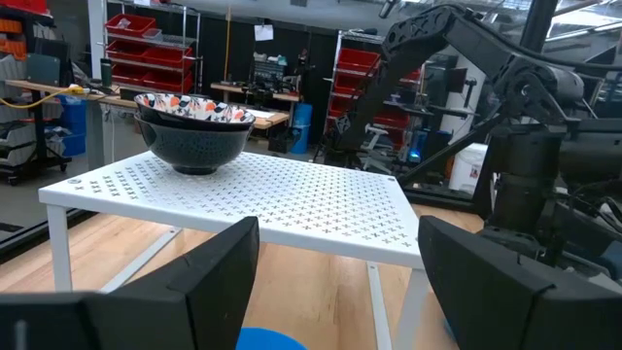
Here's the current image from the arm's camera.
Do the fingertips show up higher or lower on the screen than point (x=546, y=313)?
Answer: Higher.
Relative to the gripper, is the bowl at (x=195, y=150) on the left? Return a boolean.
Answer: True
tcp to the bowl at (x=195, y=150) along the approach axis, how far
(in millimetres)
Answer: 193 mm.
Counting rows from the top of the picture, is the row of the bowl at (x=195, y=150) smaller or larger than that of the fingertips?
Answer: Smaller.
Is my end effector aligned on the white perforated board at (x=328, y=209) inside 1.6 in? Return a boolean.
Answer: False
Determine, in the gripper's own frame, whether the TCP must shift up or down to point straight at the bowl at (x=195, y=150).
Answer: Down.
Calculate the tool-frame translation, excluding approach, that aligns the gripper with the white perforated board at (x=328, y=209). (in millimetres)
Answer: Right 3 mm, down 71 mm.
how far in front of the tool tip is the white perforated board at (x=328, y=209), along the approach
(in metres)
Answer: 0.167 m.
